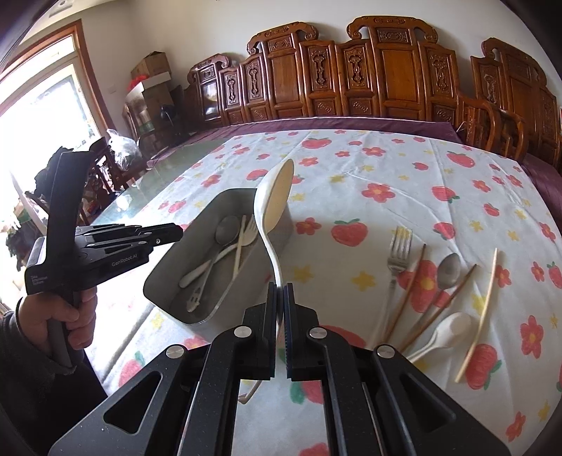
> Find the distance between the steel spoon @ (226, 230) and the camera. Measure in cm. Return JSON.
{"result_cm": 34.0}
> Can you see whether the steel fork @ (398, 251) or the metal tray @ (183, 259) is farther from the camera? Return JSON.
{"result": "metal tray"}
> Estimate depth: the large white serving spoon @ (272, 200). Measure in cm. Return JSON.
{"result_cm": 14.5}
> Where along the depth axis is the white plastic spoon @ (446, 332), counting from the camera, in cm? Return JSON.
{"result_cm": 13.9}
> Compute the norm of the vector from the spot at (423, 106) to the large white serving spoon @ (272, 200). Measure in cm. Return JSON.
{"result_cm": 119.9}
